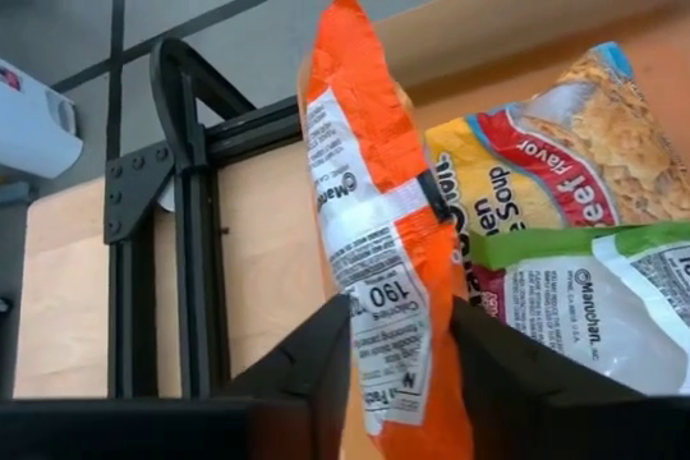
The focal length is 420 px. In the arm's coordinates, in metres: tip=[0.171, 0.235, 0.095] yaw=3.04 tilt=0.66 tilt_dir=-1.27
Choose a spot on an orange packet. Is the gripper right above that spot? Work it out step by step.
Orange packet: pixel (367, 203)
Where the gripper would land: (389, 306)
Offset right in the image: about -0.001 m
Offset up in the image: about 0.023 m
Image right, in the arm's axes = (cos(yaw), sin(yaw)) = (cos(3.04), sin(3.04)) = (-0.995, 0.101)
Image up, in the arm's axes = (-sin(yaw), cos(yaw)) = (-0.101, -0.995)
Move = offset right * image right + offset up * image up = -0.001 * (-0.995, 0.101) + 0.023 * (-0.101, -0.995) = (-0.001, -0.023) m
New position = tip + move = (0.171, 0.235) + (-0.001, -0.023) = (0.170, 0.212) m
Length of the move = sqrt((-0.001)^2 + (-0.023)^2) = 0.023 m
Lined up (within 0.02 m)? 0.023 >= 0.02, so no
